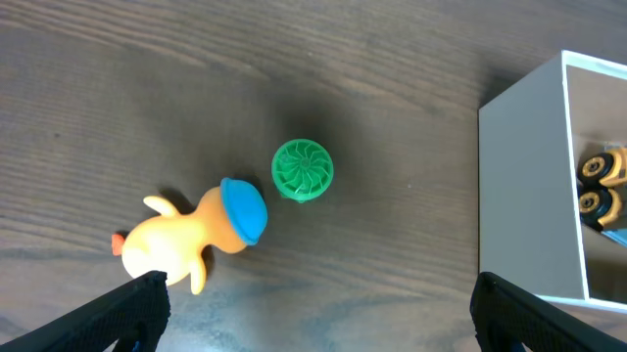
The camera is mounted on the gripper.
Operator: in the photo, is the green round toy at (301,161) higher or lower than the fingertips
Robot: The green round toy at (301,161) is higher in the photo.
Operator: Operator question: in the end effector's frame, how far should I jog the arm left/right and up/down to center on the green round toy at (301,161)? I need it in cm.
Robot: You'd move 1.1 cm left and 3.3 cm down.
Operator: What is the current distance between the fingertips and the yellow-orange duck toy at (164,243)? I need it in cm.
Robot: 15.5 cm, roughly.
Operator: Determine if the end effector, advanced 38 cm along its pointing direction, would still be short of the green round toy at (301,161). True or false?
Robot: false
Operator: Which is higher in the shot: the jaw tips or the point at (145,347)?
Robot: In the shot, the jaw tips appear higher than the point at (145,347).
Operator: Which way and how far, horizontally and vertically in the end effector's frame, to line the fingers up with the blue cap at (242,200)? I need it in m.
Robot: Shift 0.052 m left and 0.045 m down.
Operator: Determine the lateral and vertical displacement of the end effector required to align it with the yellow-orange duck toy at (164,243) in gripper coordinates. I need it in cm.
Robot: You'd move 10.1 cm left and 6.2 cm down.
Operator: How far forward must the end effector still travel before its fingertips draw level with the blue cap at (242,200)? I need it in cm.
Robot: 12.8 cm from the fingertips.
